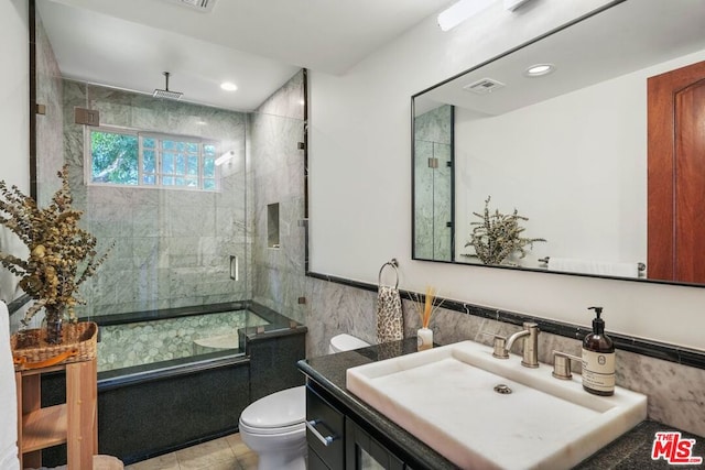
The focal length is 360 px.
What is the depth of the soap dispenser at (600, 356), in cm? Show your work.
Endpoints: (598, 306), (598, 395)
True size ≈ 25.3 cm
Size in pixels = 395 − 306 = 89 px
Distance from the camera = focal length × true size / size in pixels = 360 × 25.3 / 89 = 102.3 cm
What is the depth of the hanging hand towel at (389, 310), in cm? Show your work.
Endpoints: (390, 286), (389, 341)
True size ≈ 28.8 cm
Size in pixels = √((390 − 389)² + (341 − 286)²) = 55 px
Distance from the camera = focal length × true size / size in pixels = 360 × 28.8 / 55 = 188.5 cm
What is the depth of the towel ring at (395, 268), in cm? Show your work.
Endpoints: (394, 257), (394, 288)
True size ≈ 17.4 cm
Size in pixels = 288 − 257 = 31 px
Distance from the camera = focal length × true size / size in pixels = 360 × 17.4 / 31 = 202.1 cm
